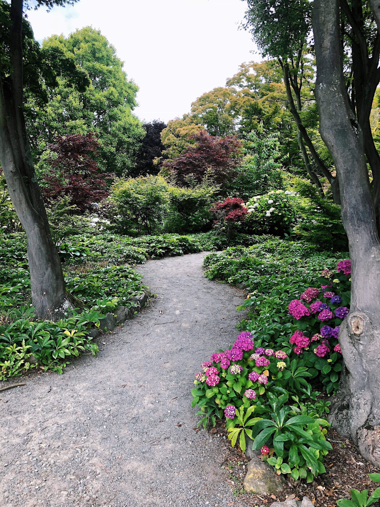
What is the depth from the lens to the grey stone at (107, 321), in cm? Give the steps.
Edge pixels: (107, 312), (107, 331)
Actual size parallel to the image plane ≈ 24.0 cm
Size in pixels = 331 - 312 = 19 px
Focal length ≈ 270 px
Depth = focal length · actual size / size in pixels = 270 · 24.0 / 19 = 341.1 cm
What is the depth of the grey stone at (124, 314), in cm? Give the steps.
Edge pixels: (115, 318), (130, 311)
Actual size parallel to the image plane ≈ 23.9 cm
Size in pixels = √((130 - 115)² + (318 - 311)²) = 17 px
Depth = focal length · actual size / size in pixels = 270 · 23.9 / 17 = 379.6 cm
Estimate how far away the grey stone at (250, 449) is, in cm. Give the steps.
Edge pixels: (244, 434), (260, 456)
Actual size parallel to the image plane ≈ 17.3 cm
Size in pixels = √((260 - 244)² + (456 - 434)²) = 27 px
Depth = focal length · actual size / size in pixels = 270 · 17.3 / 27 = 173.0 cm
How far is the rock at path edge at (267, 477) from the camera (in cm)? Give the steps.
Edge pixels: (243, 481), (286, 481)
Actual size parallel to the image plane ≈ 24.1 cm
Size in pixels = 286 - 243 = 43 px
Depth = focal length · actual size / size in pixels = 270 · 24.1 / 43 = 151.3 cm
